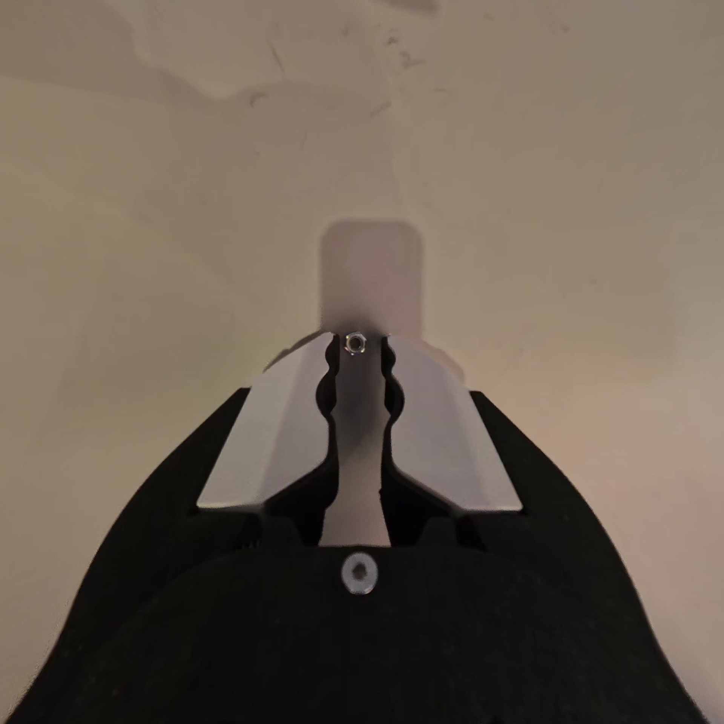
depth of the small silver nut at (355, 343)	14.7 centimetres.
point-to-point distance the spot at (195, 482)–the small silver nut at (355, 343)	9.4 centimetres.
deeper of the spot at (195, 482) and the spot at (686, 591)	The spot at (686, 591).
the spot at (658, 232) depth from viewpoint	15.4 centimetres.
more distant of the spot at (468, 509) / the spot at (9, 76)	The spot at (9, 76).
farther from viewpoint the spot at (533, 513) vs the spot at (202, 47)	The spot at (202, 47).
